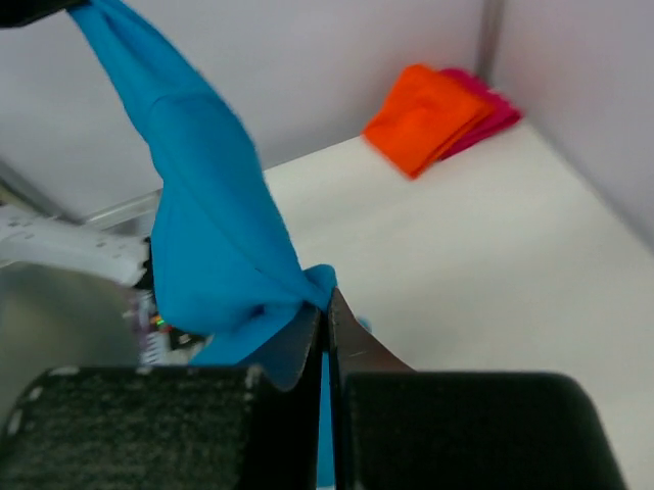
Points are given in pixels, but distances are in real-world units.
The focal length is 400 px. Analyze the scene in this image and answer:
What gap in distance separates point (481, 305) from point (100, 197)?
0.82m

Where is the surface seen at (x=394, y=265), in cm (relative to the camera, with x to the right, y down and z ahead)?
(11.2, 3.2, 70.8)

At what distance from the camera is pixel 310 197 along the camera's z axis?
0.83 metres

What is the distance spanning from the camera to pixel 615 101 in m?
0.61

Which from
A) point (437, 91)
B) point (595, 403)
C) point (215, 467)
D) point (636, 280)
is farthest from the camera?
point (437, 91)

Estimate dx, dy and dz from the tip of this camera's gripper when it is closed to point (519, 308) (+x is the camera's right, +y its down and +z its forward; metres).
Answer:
(0.295, 0.078, 0.471)

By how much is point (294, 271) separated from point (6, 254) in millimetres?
555

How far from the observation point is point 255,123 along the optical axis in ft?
2.80

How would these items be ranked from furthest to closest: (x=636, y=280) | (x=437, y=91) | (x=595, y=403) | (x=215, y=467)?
(x=437, y=91) → (x=636, y=280) → (x=595, y=403) → (x=215, y=467)

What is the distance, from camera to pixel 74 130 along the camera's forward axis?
0.74 m

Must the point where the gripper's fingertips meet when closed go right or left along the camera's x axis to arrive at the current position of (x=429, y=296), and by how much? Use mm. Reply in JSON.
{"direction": "right", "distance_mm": 164}

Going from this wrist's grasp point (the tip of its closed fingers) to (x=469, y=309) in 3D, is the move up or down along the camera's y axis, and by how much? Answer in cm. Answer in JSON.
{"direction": "down", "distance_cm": 8.2}

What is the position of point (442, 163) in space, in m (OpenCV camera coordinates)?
(0.227, -0.172, 0.812)

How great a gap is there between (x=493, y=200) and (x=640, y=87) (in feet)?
0.87

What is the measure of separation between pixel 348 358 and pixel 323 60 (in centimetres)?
81.2

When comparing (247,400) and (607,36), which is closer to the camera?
(247,400)

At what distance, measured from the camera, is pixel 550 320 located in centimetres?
60.3

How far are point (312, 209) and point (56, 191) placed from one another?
0.54m

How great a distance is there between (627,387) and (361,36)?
0.73m

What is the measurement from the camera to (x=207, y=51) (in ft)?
2.32

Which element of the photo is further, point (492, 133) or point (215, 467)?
point (492, 133)

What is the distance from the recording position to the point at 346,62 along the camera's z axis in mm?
810

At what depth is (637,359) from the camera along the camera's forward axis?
55.0 cm

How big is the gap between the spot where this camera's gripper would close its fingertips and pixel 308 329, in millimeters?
48

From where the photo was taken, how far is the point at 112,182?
2.820ft

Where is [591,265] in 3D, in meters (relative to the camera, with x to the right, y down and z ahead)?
(0.416, 0.029, 0.634)

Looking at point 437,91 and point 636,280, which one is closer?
point 636,280
